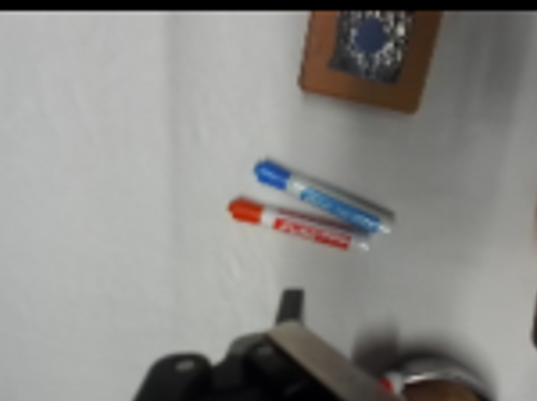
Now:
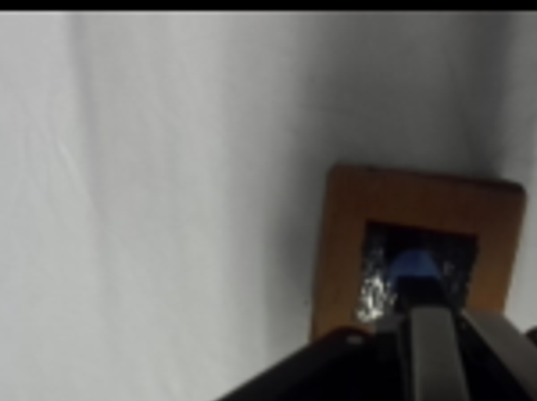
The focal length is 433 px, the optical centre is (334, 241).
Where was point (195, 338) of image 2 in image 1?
[219, 98]
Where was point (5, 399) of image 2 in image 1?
[82, 136]
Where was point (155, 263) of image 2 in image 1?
[196, 37]
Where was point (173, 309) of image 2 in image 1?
[206, 74]
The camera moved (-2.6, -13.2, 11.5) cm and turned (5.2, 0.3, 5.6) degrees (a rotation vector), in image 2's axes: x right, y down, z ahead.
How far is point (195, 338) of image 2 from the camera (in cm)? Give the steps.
Match in image 1: (219, 98)
Lens distortion: small
Without the rotation = (219, 98) rotated by (-5.2, -0.3, -5.6) degrees = (208, 152)
Parallax in y = 152 - 338 = -186 px
Pixels from centre = 152 - 241 = -89 px
Depth = (focal length * move down - pixels from centre * move ahead) / parallax = (433 * (-13.2) - (-89) * 11.5) / (-186) = (-5715.6 - (-1023.5)) / (-186) = -4692.1 / (-186) = 25.2 cm
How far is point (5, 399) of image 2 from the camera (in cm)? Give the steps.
Match in image 1: (82, 136)
Lens distortion: small
Without the rotation = (82, 136) rotated by (-5.2, -0.3, -5.6) degrees = (76, 201)
Parallax in y = 201 - 399 = -198 px
Pixels from centre = 201 - 241 = -40 px
Depth = (focal length * move down - pixels from centre * move ahead) / parallax = (433 * (-13.2) - (-40) * 11.5) / (-198) = (-5715.6 - (-460)) / (-198) = -5255.6 / (-198) = 26.5 cm
